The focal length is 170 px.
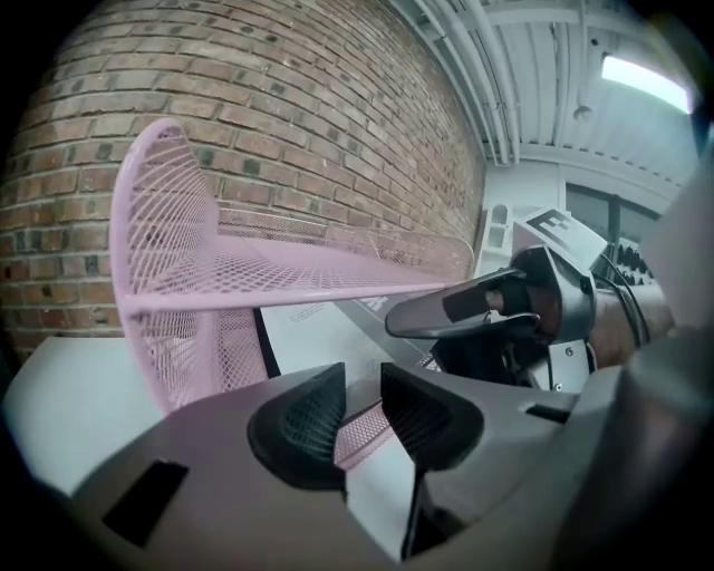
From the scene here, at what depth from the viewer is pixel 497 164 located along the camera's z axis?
1.644 m

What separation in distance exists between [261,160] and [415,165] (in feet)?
2.282

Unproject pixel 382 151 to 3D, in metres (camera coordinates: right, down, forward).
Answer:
(0.088, -0.502, 0.541)

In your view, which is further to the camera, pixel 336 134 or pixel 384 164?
pixel 384 164

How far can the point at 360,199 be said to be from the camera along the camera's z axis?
0.547 m

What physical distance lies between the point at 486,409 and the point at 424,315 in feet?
0.236

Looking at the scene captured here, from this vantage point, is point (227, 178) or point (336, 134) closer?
point (227, 178)

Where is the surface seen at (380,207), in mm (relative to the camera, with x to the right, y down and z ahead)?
(87, -294, 624)

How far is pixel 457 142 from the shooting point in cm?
99.0

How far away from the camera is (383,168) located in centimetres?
57.2

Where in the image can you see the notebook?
(325, 334)

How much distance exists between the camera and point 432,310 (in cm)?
10.5

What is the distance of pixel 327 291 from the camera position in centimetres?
5.6

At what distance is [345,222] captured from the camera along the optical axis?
0.532 metres

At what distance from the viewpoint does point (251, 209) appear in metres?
0.336

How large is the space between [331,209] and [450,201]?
104.1 cm

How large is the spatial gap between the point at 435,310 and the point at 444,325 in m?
0.011

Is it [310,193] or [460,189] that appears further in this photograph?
[460,189]
